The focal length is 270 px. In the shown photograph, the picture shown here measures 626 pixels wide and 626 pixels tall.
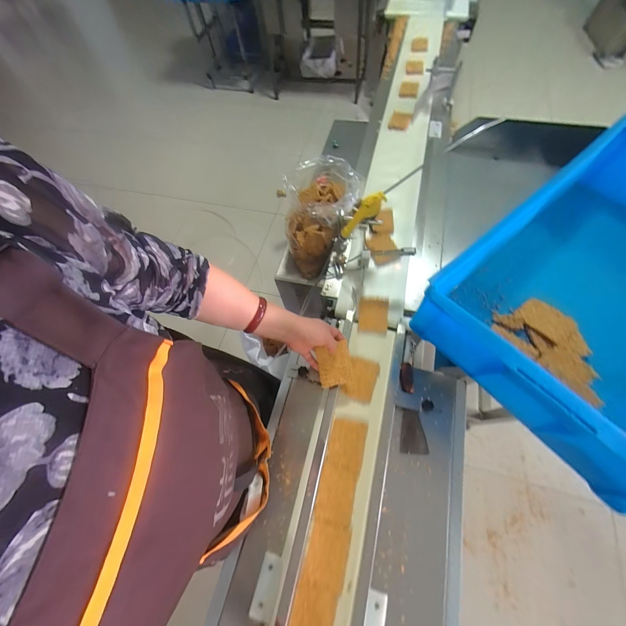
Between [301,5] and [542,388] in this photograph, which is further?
[301,5]

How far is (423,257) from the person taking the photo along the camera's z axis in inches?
29.88

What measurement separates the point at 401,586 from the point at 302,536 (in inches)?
6.93

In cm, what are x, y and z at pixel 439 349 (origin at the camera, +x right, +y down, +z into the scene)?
(25.2, 7.2, 54.5)

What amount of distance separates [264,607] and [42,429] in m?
0.52

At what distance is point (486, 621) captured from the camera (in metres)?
0.94

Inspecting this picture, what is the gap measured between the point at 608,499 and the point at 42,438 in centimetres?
66.2

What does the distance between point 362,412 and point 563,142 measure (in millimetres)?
979

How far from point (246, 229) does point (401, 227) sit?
1.14m

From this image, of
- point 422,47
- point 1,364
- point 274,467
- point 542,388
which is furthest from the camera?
point 422,47

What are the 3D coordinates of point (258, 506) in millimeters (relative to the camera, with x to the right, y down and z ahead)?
(-86, 303, 429)

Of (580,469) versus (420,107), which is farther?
(420,107)

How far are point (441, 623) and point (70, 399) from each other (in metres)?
0.61

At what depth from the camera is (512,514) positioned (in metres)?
1.05

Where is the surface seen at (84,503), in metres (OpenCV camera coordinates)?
(-0.131, 0.109, 0.157)

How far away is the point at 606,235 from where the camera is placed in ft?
2.09

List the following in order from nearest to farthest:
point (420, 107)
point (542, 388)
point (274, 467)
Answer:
point (542, 388) < point (274, 467) < point (420, 107)

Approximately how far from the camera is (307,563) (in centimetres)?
47.0

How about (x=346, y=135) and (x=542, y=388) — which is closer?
(x=542, y=388)

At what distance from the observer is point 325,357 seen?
56.0cm

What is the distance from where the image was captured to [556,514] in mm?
1029

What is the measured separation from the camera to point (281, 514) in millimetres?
504

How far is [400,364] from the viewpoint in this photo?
1.973 feet
